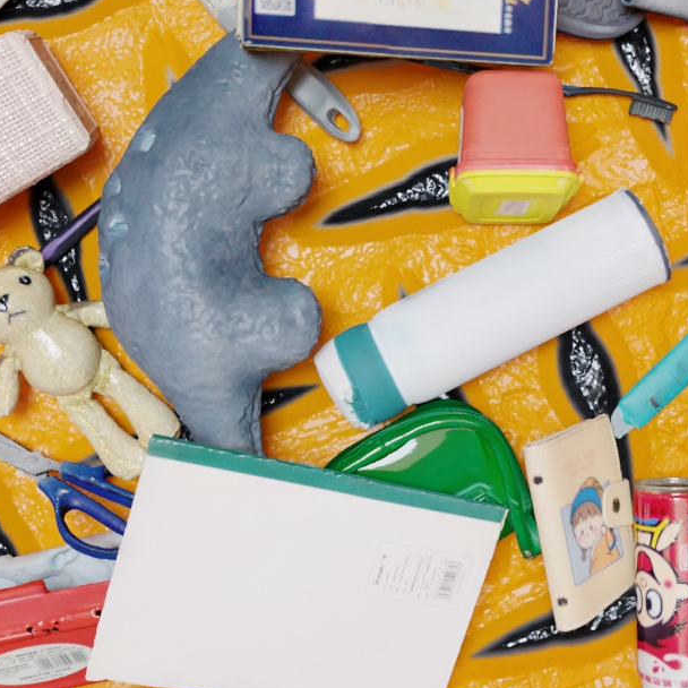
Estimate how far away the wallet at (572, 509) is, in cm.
65.0
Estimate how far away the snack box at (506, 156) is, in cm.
64.8
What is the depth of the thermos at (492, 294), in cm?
65.2
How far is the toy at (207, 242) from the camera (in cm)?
62.7
